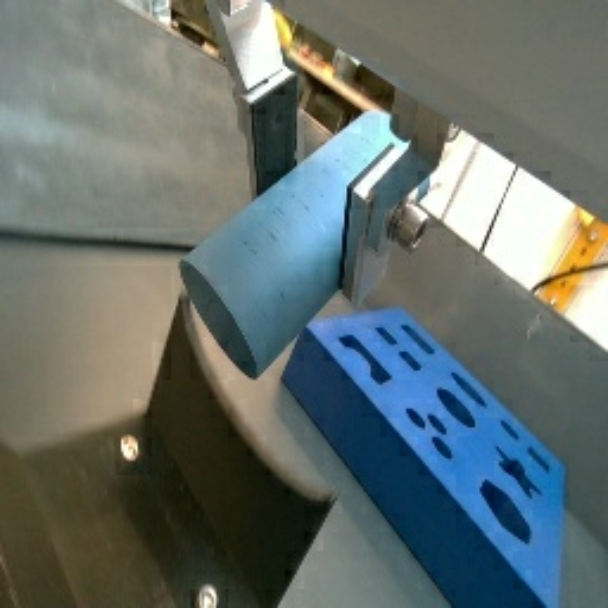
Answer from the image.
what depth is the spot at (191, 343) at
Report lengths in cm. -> 20.8cm.
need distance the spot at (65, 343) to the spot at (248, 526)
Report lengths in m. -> 0.159m.
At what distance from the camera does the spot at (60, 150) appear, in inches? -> 12.8in.
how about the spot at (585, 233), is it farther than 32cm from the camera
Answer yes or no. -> Yes.
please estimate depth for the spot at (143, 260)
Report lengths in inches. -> 14.5in.
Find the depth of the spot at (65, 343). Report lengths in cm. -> 24.9cm.
